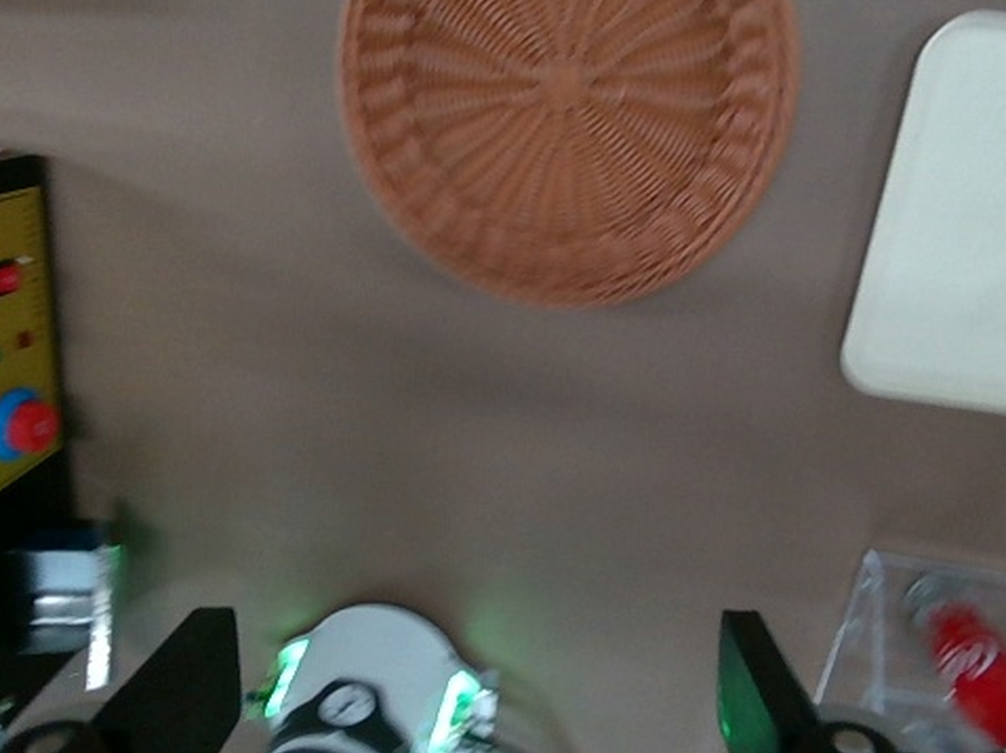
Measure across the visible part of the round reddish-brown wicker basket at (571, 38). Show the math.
Real span ≈ 28.8 cm
Edge pixels: (341, 74), (796, 74)
Span in the image = 796 - 341 = 455 px
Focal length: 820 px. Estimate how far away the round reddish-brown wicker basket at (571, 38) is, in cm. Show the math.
Distance from the camera = focal length * real span / span in the image = 820 * 28.8 / 455 = 51.9 cm
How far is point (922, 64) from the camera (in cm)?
53.7
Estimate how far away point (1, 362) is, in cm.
61.4
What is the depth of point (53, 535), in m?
0.703
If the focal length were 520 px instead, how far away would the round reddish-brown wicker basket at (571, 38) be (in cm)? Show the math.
Distance from the camera = focal length * real span / span in the image = 520 * 28.8 / 455 = 32.9 cm
